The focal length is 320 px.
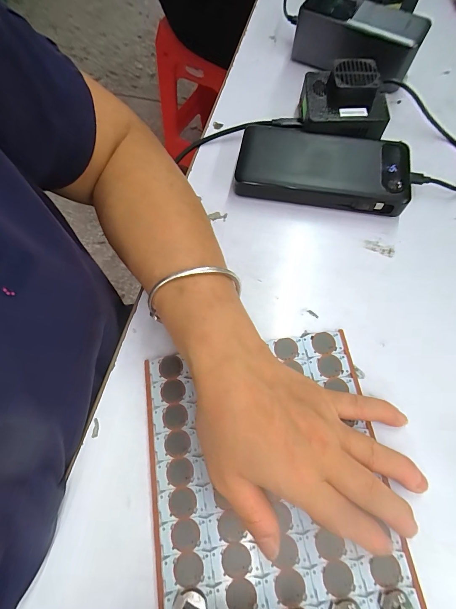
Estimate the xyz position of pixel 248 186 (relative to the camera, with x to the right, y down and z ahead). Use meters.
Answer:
(0.019, -0.110, 0.295)

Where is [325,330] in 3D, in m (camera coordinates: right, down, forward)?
(0.080, 0.021, 0.258)

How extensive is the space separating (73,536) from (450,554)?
0.804 feet

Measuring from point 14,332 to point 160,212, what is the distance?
12.0 cm

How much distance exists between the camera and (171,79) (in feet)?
3.105

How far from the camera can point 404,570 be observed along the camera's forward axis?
19.7 centimetres

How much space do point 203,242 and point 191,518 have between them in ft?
0.616

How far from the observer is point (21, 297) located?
165 mm

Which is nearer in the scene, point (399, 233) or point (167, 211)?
point (167, 211)

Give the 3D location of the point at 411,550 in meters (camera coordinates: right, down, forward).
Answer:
(0.117, 0.157, 0.202)

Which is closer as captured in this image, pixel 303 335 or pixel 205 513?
pixel 205 513

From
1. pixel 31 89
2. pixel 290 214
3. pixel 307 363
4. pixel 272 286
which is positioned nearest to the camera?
pixel 31 89

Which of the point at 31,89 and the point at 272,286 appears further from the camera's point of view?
the point at 272,286

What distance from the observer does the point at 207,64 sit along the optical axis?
0.819m

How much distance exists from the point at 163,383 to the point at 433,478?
0.203 metres

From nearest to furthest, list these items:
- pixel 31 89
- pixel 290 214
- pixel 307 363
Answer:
pixel 31 89 < pixel 307 363 < pixel 290 214

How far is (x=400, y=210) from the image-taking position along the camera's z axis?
0.291 metres

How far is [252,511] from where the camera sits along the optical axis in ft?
0.619

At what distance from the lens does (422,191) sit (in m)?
0.306

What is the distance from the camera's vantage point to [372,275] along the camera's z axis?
28.1 centimetres

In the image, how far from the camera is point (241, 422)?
0.187 meters

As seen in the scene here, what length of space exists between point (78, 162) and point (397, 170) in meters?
0.271

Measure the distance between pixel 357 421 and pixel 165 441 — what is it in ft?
0.457
